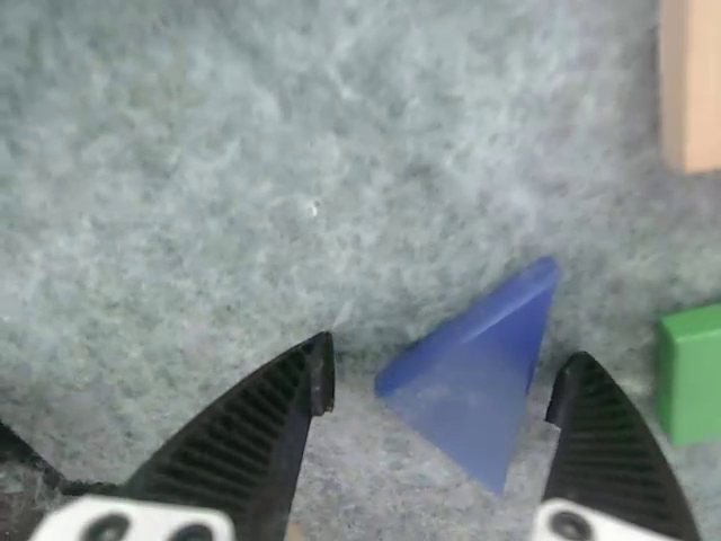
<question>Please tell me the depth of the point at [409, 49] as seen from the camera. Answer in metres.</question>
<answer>0.087 m, roughly.</answer>
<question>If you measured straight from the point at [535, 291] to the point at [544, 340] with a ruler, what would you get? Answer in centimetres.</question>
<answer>Best guess: 1.9 cm.</answer>
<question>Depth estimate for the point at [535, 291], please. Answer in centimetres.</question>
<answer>10.3 cm from the camera.</answer>
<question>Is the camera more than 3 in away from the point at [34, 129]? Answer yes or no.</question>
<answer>yes</answer>
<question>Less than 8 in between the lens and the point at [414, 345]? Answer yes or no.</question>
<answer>yes</answer>
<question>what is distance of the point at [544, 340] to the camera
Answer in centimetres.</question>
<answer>That's 11.6 cm.</answer>
